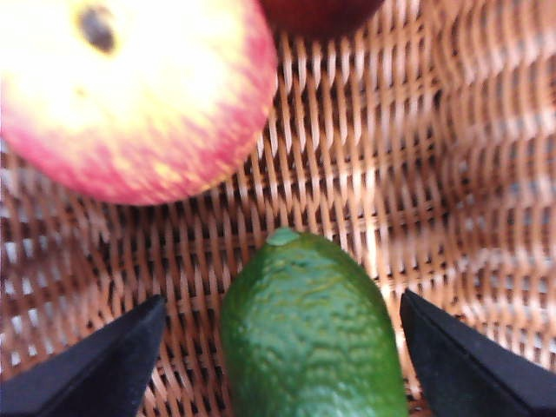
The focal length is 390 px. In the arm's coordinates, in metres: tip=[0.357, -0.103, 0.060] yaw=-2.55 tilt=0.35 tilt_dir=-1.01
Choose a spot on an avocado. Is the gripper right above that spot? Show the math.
Avocado: pixel (308, 334)
Spot straight below the gripper: (287, 303)
Offset right in the image ≈ 0.005 m
Offset up in the image ≈ -0.001 m
Image right, in the arm's axes = (cos(yaw), sin(yaw)) = (cos(-2.55), sin(-2.55)) = (-0.830, -0.558)
Image up, in the arm's axes = (-sin(yaw), cos(yaw)) = (0.558, -0.830)
Move = offset right × image right + offset up × image up = 0.005 × (-0.830, -0.558) + (-0.001) × (0.558, -0.830) = (-0.005, -0.002) m
Goal = tip + move = (0.357, -0.103) + (-0.005, -0.002) = (0.352, -0.105) m
Distance to move = √((-0.005)² + (-0.002)²) = 0.005 m
Lined up (within 0.02 m)? 0.005 < 0.02, so yes
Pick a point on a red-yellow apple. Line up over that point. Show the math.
Red-yellow apple: pixel (131, 96)
Spot straight below the gripper: (287, 303)
Offset right in the image ≈ -0.031 m
Offset up in the image ≈ 0.052 m
Image right, in the arm's axes = (cos(yaw), sin(yaw)) = (cos(-2.55), sin(-2.55)) = (-0.830, -0.558)
Image up, in the arm's axes = (-sin(yaw), cos(yaw)) = (0.558, -0.830)
Move = offset right × image right + offset up × image up = -0.031 × (-0.830, -0.558) + 0.052 × (0.558, -0.830) = (0.055, -0.026) m
Goal = tip + move = (0.357, -0.103) + (0.055, -0.026) = (0.412, -0.129) m
Distance to move = √(0.055² + (-0.026)²) = 0.061 m
Lined up before moving (within 0.02 m)? 0.061 ≥ 0.02, so no
